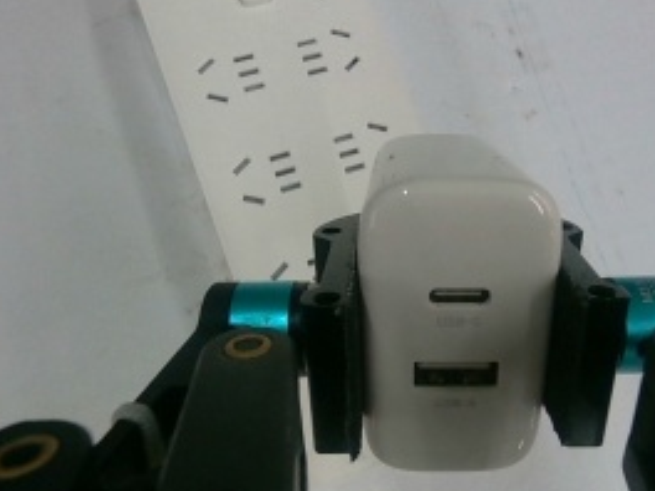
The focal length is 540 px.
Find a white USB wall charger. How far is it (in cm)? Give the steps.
Location: (460, 221)
Edges: (365, 303), (552, 303)
Span in the image = 552 − 365 = 187 px
Physical span ≈ 3.1 cm
Distance from the camera = focal length × physical span ÷ span in the image = 540 × 3.1 ÷ 187 = 9.0 cm
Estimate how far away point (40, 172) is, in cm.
21.5
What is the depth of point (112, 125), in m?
0.223
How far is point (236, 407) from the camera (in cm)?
6.3
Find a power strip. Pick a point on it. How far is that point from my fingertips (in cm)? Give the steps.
Where the fingertips would meet: at (441, 321), depth ≈ 11.2 cm
Power strip: at (284, 80), depth ≈ 20.8 cm
Forward = object depth − fingertip depth = 20.8 − 11.2 = 9.6 cm
Right of the fingertips ≈ -5.3 cm
Down from the fingertips ≈ -8.7 cm
Total distance = √(forward² + right² + down²) = √(9.6² + (-5.3)² + (-8.7)²) = 14.0 cm
